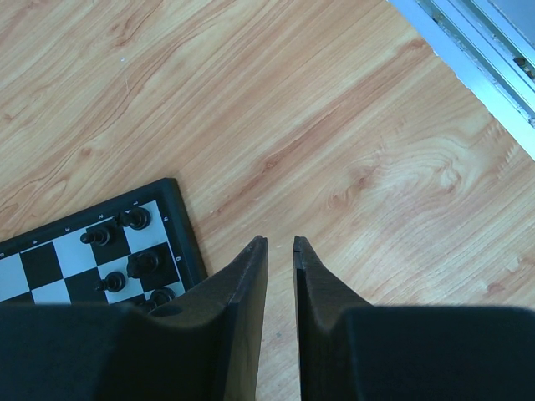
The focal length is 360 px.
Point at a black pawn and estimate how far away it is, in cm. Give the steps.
Location: (111, 284)
Endpoints: (96, 281), (124, 281)
Span in pixels = 124 - 96 = 28 px
Actual span: about 2.0 cm
Depth = focal length * actual span / span in pixels = 360 * 2.0 / 28 = 25.7 cm
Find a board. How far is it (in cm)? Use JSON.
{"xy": [40, 267], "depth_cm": 28.9}
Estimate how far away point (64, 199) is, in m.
0.305
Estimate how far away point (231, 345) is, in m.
0.065
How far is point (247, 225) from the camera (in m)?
0.280
